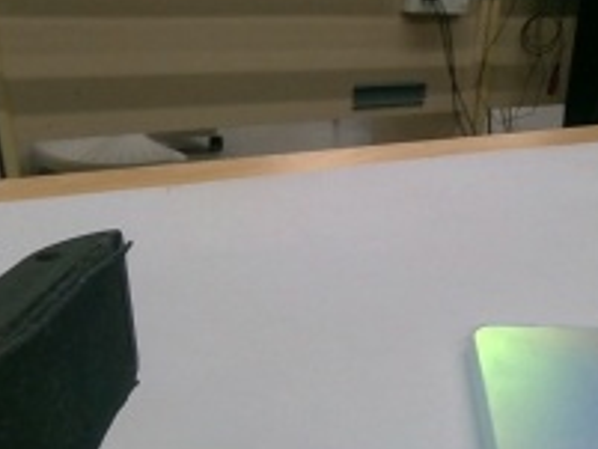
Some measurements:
depth to the surface at <141, 248> - 14.5 inches
depth to the surface at <539, 96> - 71.2 inches
depth to the surface at <489, 170> - 19.5 inches
depth to the surface at <343, 266> - 13.9 inches
depth to the surface at <114, 40> - 54.4 inches
